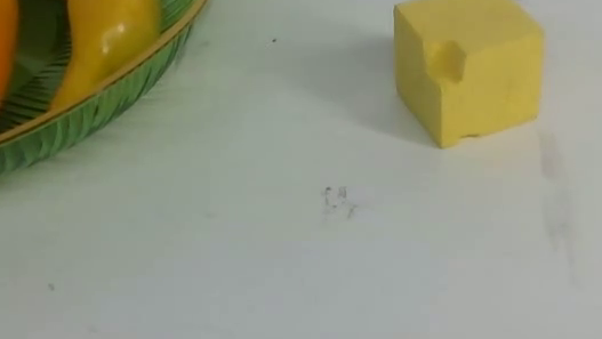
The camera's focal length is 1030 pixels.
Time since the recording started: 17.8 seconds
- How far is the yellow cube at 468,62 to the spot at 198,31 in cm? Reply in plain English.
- I get 12.1 cm.
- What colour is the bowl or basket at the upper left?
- It is green.
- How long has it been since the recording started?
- It has been 17.8 seconds since the recording started.
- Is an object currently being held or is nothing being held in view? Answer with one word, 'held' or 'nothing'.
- Nothing
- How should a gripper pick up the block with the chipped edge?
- Close the jaws on two opposite flat sides, keeping clear of the chipped edge.
